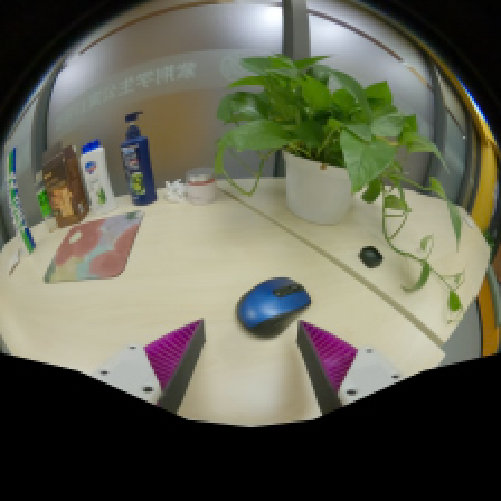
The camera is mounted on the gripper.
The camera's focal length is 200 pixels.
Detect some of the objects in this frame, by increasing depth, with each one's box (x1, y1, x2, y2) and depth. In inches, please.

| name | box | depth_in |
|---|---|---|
| blue computer mouse | [237, 277, 311, 338] | 7.9 |
| potted green plant | [215, 54, 463, 315] | 9.8 |
| small black plastic object | [360, 246, 382, 268] | 11.4 |
| white bottle | [81, 141, 116, 215] | 12.7 |
| dark blue pump bottle | [121, 112, 157, 206] | 13.3 |

